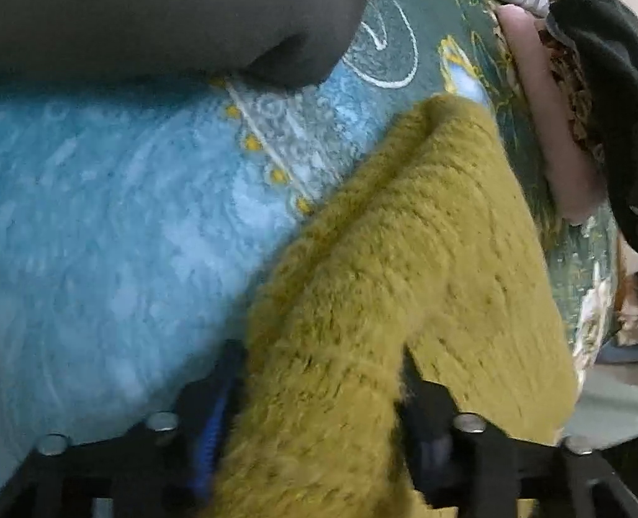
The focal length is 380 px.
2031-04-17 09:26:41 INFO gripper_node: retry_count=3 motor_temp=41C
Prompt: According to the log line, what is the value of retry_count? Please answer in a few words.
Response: The value is 3.

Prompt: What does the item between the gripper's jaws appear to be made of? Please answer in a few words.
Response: Soft, fuzzy fabric

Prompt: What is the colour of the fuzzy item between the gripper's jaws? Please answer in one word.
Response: Mustard

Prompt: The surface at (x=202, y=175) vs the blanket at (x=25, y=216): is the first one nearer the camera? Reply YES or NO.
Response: NO.

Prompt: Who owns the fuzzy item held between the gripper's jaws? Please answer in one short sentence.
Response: The photo does not show who owns it, so I cannot tell.

